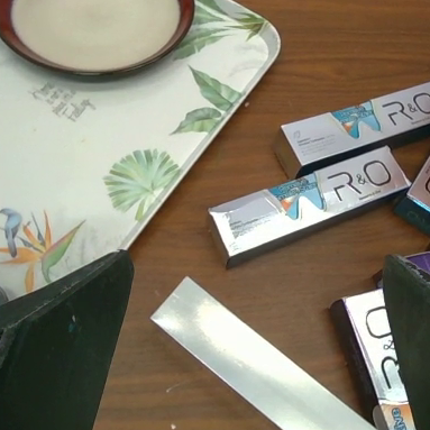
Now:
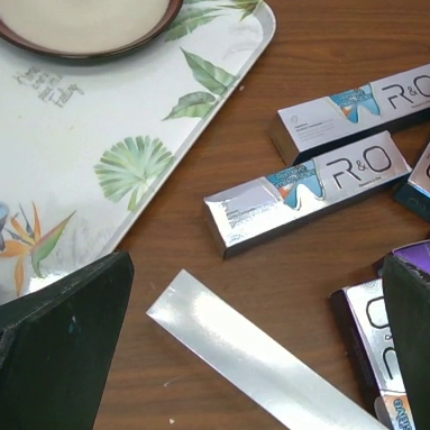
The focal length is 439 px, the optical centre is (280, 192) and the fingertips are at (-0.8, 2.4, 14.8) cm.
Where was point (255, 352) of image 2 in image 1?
[257, 360]
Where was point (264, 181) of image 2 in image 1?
[267, 193]
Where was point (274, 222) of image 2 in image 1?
[276, 233]
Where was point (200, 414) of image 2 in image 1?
[201, 421]
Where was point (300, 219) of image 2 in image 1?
[301, 230]
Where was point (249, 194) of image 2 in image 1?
[252, 206]
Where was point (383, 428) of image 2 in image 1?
out of view
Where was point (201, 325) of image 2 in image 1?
[203, 330]
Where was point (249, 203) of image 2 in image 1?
[252, 214]
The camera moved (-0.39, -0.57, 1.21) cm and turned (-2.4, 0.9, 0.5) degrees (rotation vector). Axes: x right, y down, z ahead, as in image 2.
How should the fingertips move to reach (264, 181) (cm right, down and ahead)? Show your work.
Same point in image 1: (267, 193)
Lens distortion: small
Corrected for the turn = (267, 193) rotated by (2.4, -0.9, -0.5) degrees = (260, 175)
Shift in y = 175 - 181 = -6 px, too small to triangulate
Depth ≈ 37.1 cm
Right of the camera = (x - centre x) * depth / focal length = (264 - 280) * 37.1 / 439 = -1.4 cm
Down from the camera = (y - centre y) * depth / focal length = (181 - 192) * 37.1 / 439 = -0.9 cm
Offset = (right, down, depth) - fingertips = (-1.4, -0.9, 37.1) - (-0.8, 2.4, 14.8) = (-0.6, -3.3, 22.3) cm
Would closing now pinch that exact spot? no
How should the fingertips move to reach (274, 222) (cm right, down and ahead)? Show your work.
Same point in image 1: (276, 233)
Lens distortion: small
Corrected for the turn = (276, 233) rotated by (2.4, -0.9, -0.5) degrees = (269, 215)
Shift in y = 215 - 222 = -7 px, too small to triangulate
Depth ≈ 35.7 cm
Right of the camera = (x - centre x) * depth / focal length = (274 - 280) * 35.7 / 439 = -0.5 cm
Down from the camera = (y - centre y) * depth / focal length = (222 - 192) * 35.7 / 439 = 2.4 cm
Offset = (right, down, depth) - fingertips = (-0.5, 2.4, 35.7) - (-0.8, 2.4, 14.8) = (0.3, 0.0, 20.9) cm
Would closing now pinch that exact spot? no
